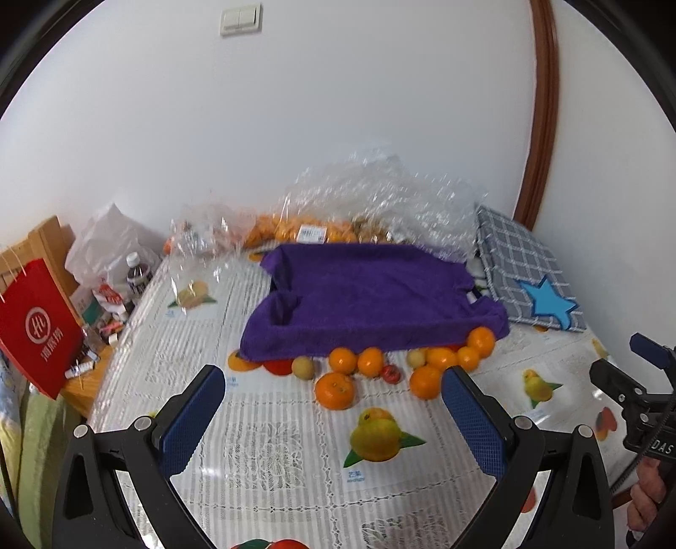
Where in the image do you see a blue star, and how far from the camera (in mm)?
(551, 303), 379 mm

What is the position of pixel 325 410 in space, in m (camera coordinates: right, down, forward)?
(-0.009, 0.125, 0.257)

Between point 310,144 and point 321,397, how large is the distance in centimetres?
50.5

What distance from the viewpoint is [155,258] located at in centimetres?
53.5

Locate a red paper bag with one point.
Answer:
[36,325]

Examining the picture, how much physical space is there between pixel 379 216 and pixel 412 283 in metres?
0.17

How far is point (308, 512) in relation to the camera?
0.17 m

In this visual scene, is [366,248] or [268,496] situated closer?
[268,496]

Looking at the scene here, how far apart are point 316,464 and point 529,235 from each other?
673mm

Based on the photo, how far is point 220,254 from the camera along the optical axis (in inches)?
16.42

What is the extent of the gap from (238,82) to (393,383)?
627mm

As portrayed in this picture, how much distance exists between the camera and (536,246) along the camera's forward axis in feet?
1.60

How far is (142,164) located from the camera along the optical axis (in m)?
0.45

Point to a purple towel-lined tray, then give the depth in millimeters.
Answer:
(372, 295), 403 millimeters

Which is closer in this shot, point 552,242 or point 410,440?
point 410,440

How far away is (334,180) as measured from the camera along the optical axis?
516 millimetres

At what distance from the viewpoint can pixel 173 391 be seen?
9.88 inches

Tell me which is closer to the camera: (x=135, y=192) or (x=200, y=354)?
(x=200, y=354)

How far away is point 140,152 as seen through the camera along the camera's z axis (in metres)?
0.43

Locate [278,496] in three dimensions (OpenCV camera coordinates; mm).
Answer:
(-50, 185, 178)
